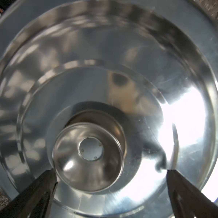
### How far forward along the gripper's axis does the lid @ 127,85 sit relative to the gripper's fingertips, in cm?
About 3.9 cm.

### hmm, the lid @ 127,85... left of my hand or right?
Right.

